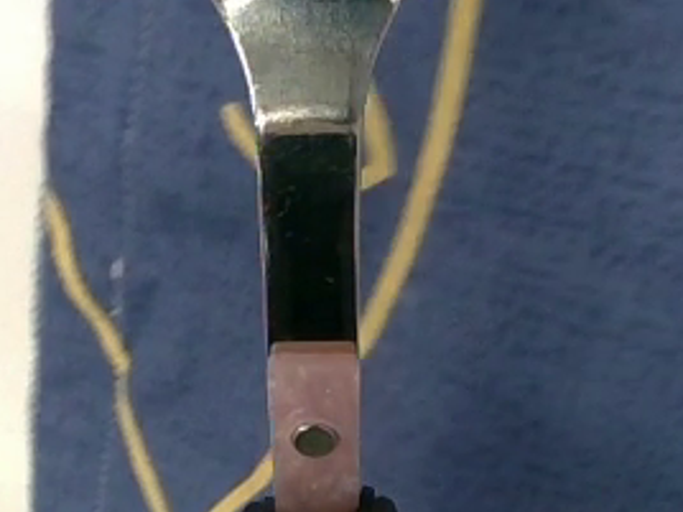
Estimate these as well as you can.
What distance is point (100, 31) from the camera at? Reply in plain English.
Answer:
I'd estimate 19.6 cm.
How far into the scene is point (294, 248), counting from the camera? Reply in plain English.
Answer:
The camera is 11.6 cm from point (294, 248).
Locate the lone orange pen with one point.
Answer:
I'd need a view that shows the lone orange pen, and this one doesn't.
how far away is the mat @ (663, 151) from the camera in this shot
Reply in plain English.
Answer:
Close to 15.0 cm.
